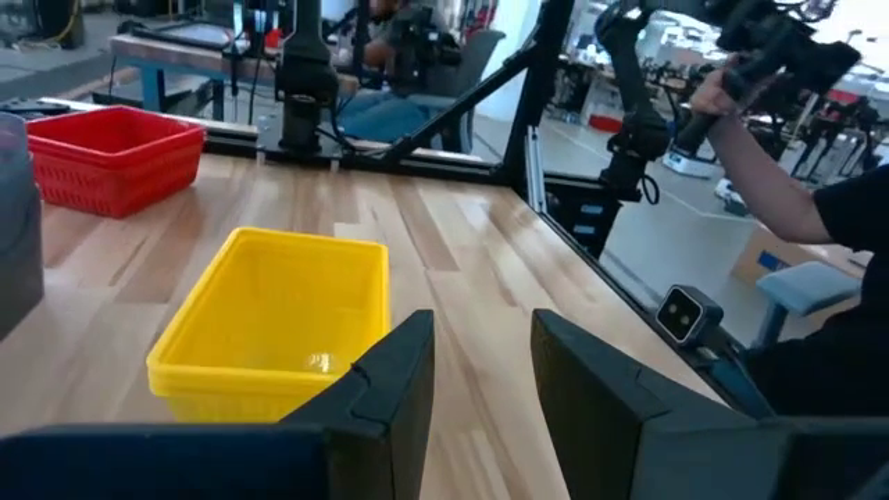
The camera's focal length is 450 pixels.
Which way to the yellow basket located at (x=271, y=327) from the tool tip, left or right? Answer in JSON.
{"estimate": "left"}
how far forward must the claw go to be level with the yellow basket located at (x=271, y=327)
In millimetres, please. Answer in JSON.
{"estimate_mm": 199}
